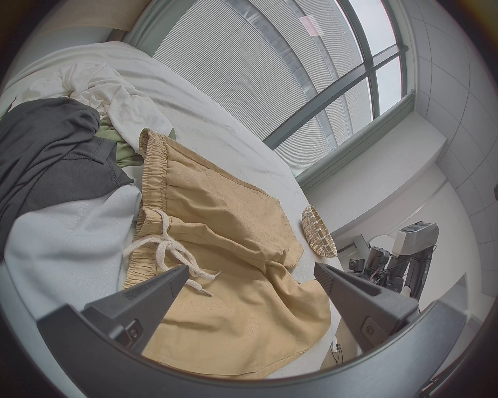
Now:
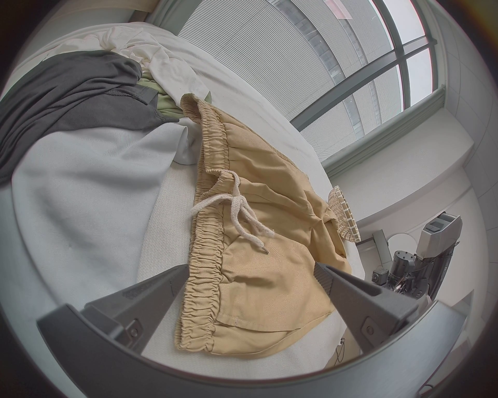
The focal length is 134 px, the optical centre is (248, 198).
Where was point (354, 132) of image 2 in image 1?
[327, 143]
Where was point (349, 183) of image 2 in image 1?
[324, 194]
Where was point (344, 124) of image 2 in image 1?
[316, 140]
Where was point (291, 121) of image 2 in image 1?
[265, 140]
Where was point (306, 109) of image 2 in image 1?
[279, 128]
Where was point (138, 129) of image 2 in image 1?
[96, 197]
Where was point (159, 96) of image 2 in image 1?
[117, 146]
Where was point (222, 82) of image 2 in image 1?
[191, 111]
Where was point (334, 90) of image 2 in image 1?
[305, 107]
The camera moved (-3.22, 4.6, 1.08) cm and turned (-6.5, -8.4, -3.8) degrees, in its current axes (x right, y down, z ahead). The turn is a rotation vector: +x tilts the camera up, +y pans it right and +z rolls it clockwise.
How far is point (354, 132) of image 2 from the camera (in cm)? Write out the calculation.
In image 1: (327, 143)
Lens distortion: too large to triangulate
Depth by eye ≈ 130.7 cm
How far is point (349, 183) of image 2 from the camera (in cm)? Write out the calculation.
In image 1: (324, 194)
Lens distortion: too large to triangulate
Depth by eye ≈ 167.2 cm
